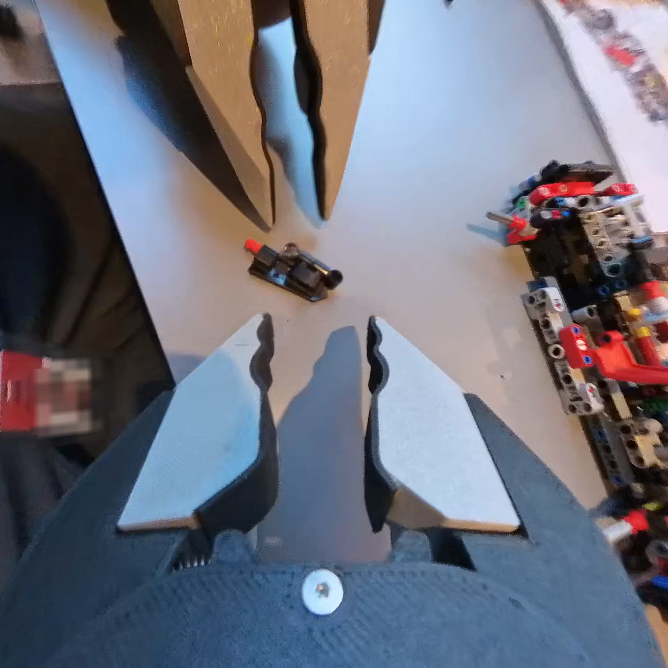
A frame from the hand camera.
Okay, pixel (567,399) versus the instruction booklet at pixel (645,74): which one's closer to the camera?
pixel (567,399)

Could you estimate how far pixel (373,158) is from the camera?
about 211 mm

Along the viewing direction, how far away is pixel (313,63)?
about 142 mm

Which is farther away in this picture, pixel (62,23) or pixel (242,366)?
pixel (62,23)

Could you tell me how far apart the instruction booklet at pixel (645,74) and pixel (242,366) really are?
about 446 mm

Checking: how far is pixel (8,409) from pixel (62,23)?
about 197 mm

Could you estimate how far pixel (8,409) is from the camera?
about 178 mm

